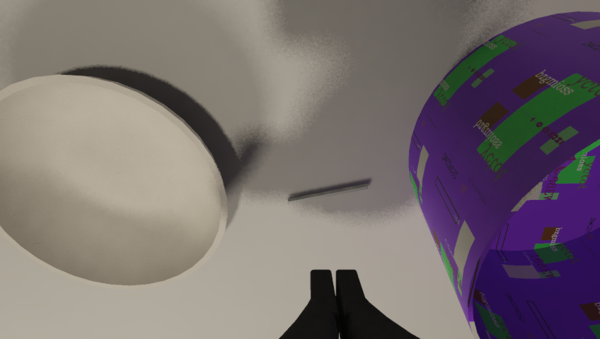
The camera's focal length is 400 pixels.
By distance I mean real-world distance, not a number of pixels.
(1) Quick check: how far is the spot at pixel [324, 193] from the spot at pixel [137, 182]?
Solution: around 9.7 centimetres
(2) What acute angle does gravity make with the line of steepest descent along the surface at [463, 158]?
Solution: around 0 deg
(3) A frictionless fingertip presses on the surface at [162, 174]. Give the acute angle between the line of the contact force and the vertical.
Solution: around 0 deg
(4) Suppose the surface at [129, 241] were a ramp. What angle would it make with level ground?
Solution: around 36 deg
